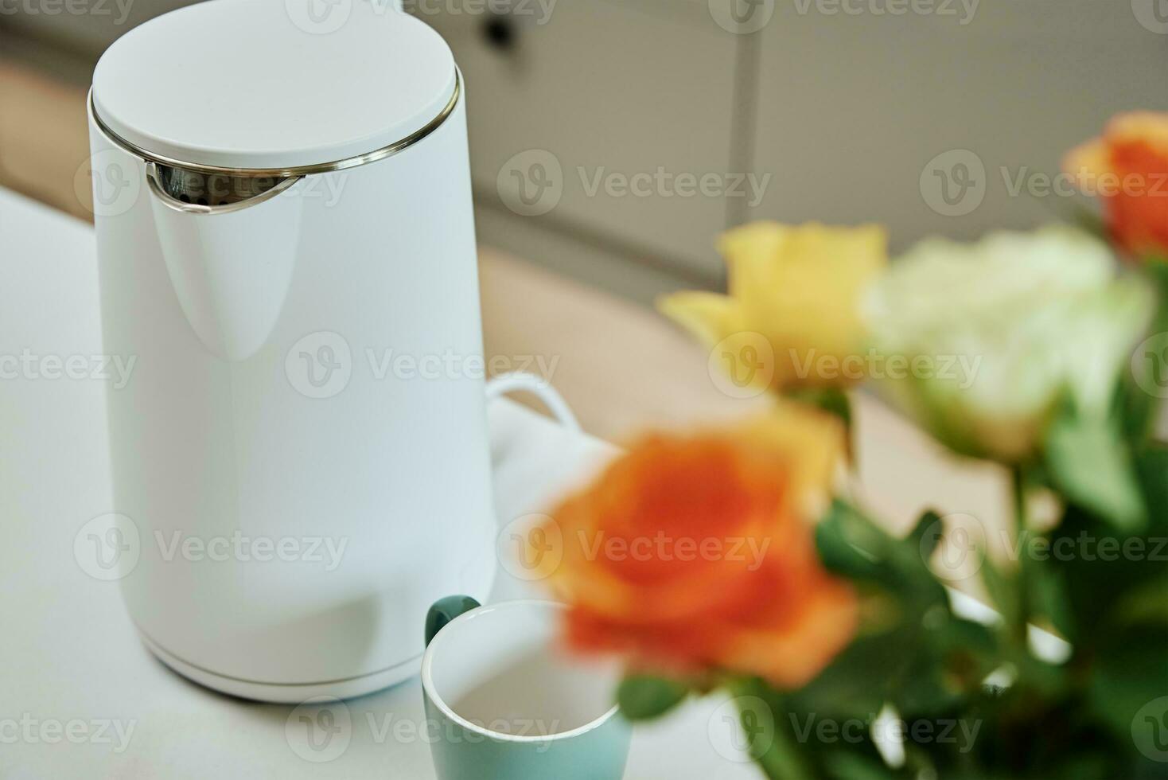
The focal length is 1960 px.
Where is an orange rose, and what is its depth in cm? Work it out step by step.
Position in the image: (710, 554)
Opposite edges: (554, 586), (813, 528)
Size in pixels = sqrt((813 - 554)**2 + (586 - 528)**2) = 265 px
Actual size ~ 6.4 cm
Depth = focal length * actual size / size in pixels = 1960 * 6.4 / 265 = 47.3 cm
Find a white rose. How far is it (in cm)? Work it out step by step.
Position in the image: (1006, 333)
Opposite edges: (877, 354), (1153, 302)
Size in pixels = sqrt((1153 - 877)**2 + (354 - 302)**2) = 281 px
Actual size ~ 7.1 cm
Depth = focal length * actual size / size in pixels = 1960 * 7.1 / 281 = 49.5 cm
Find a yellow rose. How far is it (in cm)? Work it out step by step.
Position in the image: (790, 302)
Opposite edges: (694, 334), (883, 269)
Size in pixels = sqrt((883 - 694)**2 + (334 - 269)**2) = 200 px
Actual size ~ 5.3 cm
Depth = focal length * actual size / size in pixels = 1960 * 5.3 / 200 = 51.9 cm
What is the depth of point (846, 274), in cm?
52.0
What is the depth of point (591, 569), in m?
0.469
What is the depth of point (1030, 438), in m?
0.503
